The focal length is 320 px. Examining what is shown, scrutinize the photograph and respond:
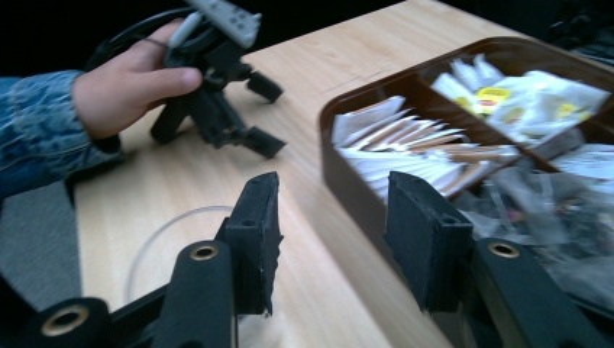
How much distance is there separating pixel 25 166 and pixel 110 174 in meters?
0.072

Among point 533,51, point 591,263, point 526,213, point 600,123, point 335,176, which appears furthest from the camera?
point 533,51

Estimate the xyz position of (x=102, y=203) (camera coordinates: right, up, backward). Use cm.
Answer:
(-19.3, -2.8, -29.6)

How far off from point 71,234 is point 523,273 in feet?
4.267

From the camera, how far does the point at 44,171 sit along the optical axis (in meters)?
0.266

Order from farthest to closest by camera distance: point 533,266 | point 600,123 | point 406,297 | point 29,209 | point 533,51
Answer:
point 29,209, point 533,51, point 600,123, point 406,297, point 533,266

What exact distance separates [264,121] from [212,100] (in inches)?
3.70

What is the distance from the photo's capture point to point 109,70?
257 millimetres

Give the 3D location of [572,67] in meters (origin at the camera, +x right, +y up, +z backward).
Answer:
(0.247, 0.099, -0.290)

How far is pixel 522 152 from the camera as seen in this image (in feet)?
0.764

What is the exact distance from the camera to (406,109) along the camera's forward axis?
31.4cm

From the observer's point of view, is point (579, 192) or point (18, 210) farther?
point (18, 210)

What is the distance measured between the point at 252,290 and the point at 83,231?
274 mm

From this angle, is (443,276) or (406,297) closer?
(443,276)

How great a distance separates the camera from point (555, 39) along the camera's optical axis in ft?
4.731

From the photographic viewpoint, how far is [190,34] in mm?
260

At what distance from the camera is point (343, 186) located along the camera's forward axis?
249 mm

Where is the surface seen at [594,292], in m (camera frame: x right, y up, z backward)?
(0.152, -0.063, -0.166)

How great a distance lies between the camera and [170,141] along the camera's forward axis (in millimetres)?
346

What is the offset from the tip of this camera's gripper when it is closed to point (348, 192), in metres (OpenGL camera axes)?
(0.024, -0.008, -0.133)

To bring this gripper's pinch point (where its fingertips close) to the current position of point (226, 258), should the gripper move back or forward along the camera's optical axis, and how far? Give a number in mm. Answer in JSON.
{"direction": "back", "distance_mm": 46}

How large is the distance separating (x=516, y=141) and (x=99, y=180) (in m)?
0.378

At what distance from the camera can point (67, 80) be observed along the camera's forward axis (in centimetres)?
25.3

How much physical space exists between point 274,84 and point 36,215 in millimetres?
1212

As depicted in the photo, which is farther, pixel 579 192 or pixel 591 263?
pixel 579 192

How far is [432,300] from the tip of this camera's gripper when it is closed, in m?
0.049

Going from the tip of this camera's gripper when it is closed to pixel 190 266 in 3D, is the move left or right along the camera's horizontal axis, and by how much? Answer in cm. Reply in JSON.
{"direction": "left", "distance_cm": 3.3}
